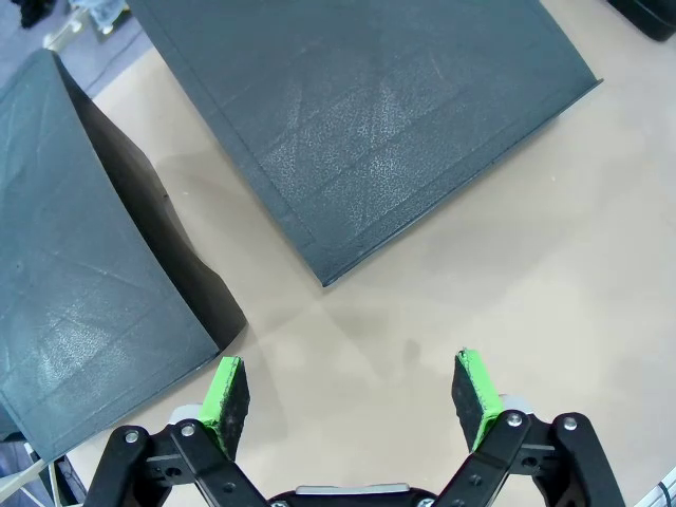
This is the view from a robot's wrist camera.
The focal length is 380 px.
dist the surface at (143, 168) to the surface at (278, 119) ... 13.5 cm.
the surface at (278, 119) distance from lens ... 18.7 cm.
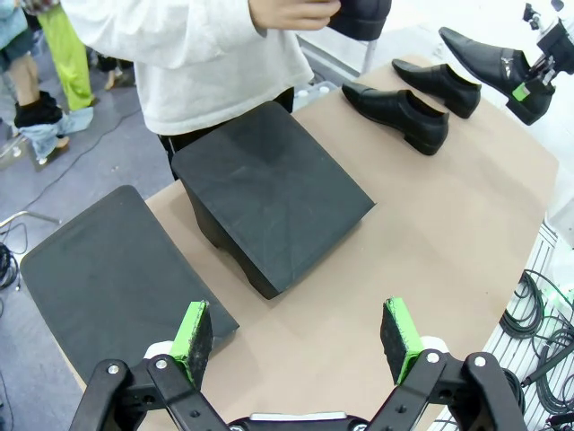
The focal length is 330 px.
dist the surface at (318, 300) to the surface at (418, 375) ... 40.1 cm.
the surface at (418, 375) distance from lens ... 8.5 cm.
